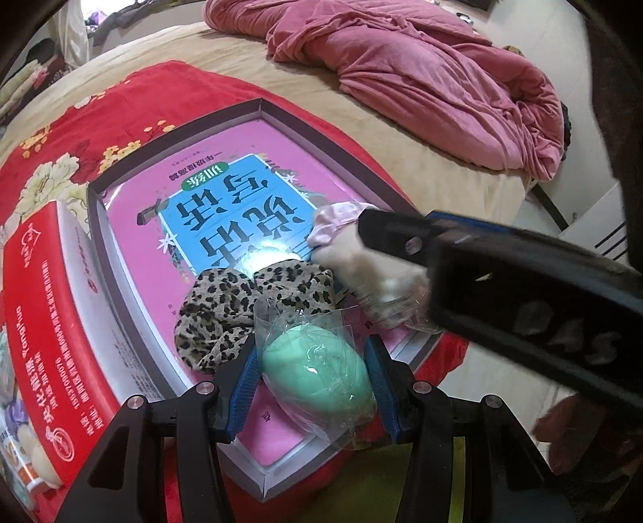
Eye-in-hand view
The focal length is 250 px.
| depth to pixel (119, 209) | 17.6 cm. |
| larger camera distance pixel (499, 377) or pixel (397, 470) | Pixel (499, 377). |
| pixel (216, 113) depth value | 21.8 cm. |
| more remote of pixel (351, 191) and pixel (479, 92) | Pixel (479, 92). |
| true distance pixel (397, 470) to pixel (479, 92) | 58.2 cm. |
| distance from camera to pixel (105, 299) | 11.7 cm. |
